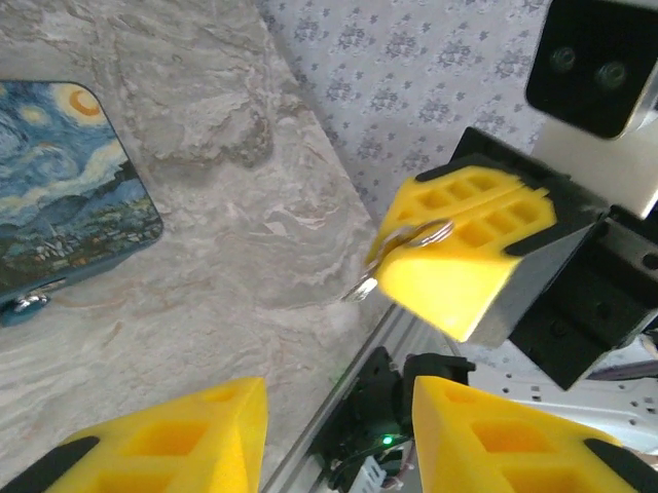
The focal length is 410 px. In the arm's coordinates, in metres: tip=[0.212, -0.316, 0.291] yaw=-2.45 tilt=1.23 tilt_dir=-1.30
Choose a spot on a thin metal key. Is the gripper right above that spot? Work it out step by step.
Thin metal key: pixel (405, 235)
Going straight down, the gripper lands at: (4, 470)
Offset right in the image ≈ 0.015 m
Offset up in the image ≈ 0.048 m
Image right, in the arm's axes = (cos(yaw), sin(yaw)) = (cos(-2.45), sin(-2.45)) = (-0.770, -0.638)
Image up, in the arm's axes = (-sin(yaw), cos(yaw)) = (0.638, -0.770)
Move = offset right * image right + offset up * image up = 0.015 * (-0.770, -0.638) + 0.048 * (0.638, -0.770) = (0.019, -0.047) m
Target = tip + move = (0.212, -0.316) + (0.019, -0.047) = (0.231, -0.363) m
Length of the move = sqrt(0.019^2 + (-0.047)^2) = 0.051 m
Lined up (within 0.02 m)? 0.051 >= 0.02, so no
